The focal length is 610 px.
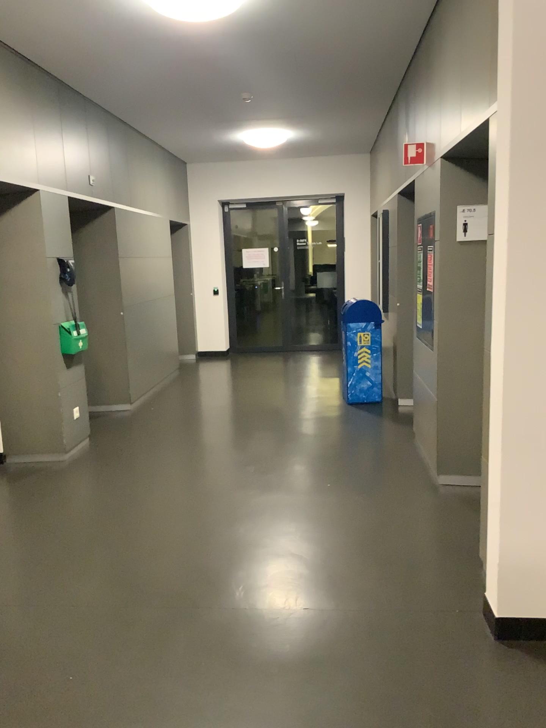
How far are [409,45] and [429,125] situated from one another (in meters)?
0.78

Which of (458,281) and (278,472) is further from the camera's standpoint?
(278,472)

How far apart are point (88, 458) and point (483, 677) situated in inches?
133

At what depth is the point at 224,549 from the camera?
3.21m

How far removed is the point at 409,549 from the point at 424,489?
84 cm

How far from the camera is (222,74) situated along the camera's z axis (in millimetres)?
4773

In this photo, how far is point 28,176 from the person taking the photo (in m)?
4.26

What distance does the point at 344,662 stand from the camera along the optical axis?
2277 mm

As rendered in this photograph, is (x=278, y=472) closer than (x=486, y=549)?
No

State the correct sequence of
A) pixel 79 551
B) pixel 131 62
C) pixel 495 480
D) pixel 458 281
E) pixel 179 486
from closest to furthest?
pixel 495 480, pixel 79 551, pixel 458 281, pixel 179 486, pixel 131 62

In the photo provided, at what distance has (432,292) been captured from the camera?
12.7 ft

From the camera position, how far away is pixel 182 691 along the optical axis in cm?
218

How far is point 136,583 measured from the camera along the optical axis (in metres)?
2.89

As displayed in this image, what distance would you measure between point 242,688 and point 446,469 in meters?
2.24

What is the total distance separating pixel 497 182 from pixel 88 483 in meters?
3.28

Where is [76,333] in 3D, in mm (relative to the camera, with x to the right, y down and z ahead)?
(-1562, -186, 4855)

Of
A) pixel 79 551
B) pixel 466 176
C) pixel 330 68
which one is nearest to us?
pixel 79 551

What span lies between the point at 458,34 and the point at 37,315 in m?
3.41

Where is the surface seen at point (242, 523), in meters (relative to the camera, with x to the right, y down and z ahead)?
(-0.17, 0.97, 3.52)

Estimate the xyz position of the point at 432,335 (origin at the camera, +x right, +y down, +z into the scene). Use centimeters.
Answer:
(103, -13, 388)

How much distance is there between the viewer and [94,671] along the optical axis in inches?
90.2

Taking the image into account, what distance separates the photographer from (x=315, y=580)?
9.42 feet

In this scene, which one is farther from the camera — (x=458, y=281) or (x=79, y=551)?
(x=458, y=281)
